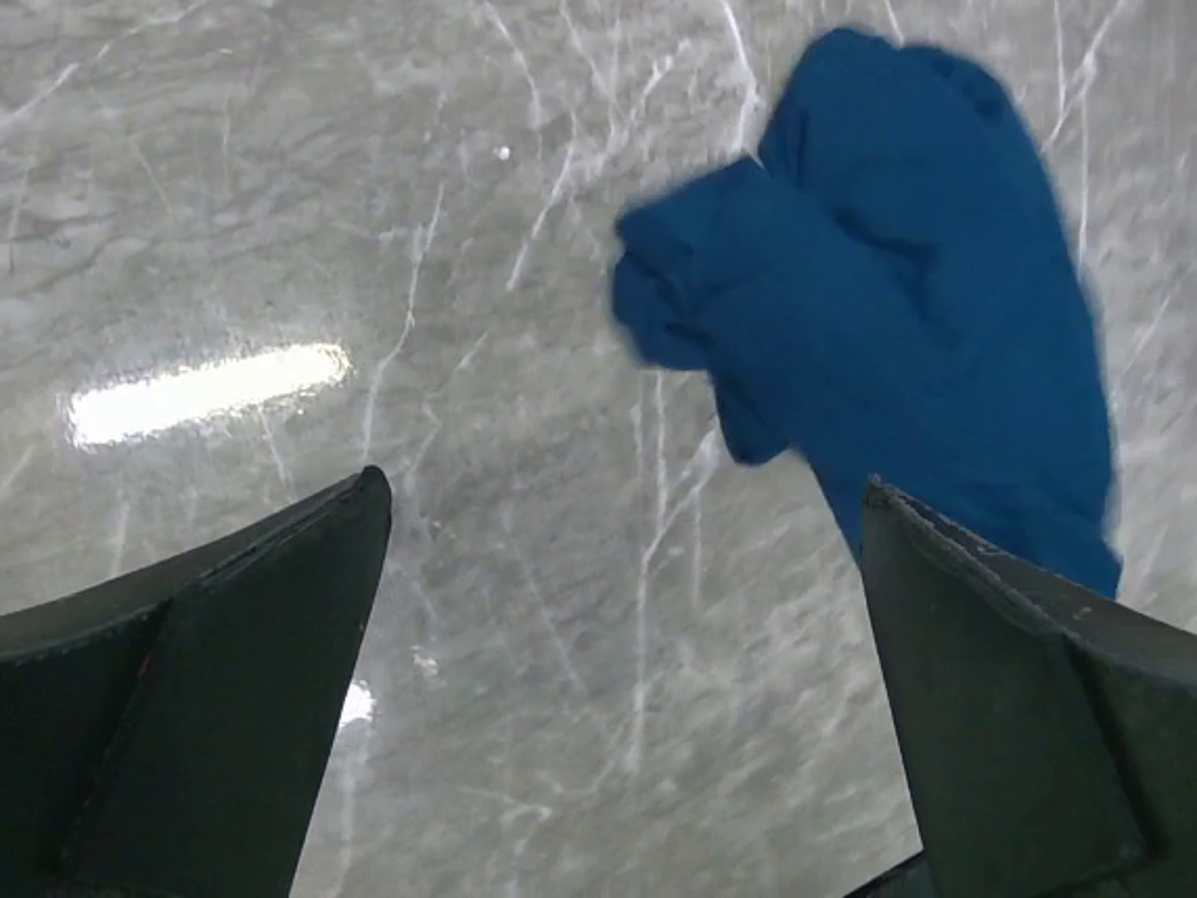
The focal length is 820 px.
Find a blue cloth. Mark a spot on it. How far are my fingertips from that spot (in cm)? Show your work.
Where the fingertips would meet: pixel (621, 498), depth ≈ 14.9 cm
Blue cloth: pixel (869, 285), depth ≈ 43.4 cm
Ahead = object depth - fingertip depth = 43.4 - 14.9 = 28.5 cm
Right of the fingertips ≈ 12.0 cm
Down from the fingertips ≈ -7.9 cm
Distance = sqrt(ahead^2 + right^2 + down^2) = sqrt(28.5^2 + 12.0^2 + (-7.9)^2) = 31.9 cm
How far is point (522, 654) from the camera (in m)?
0.390
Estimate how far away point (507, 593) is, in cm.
38.8
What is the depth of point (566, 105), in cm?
40.9
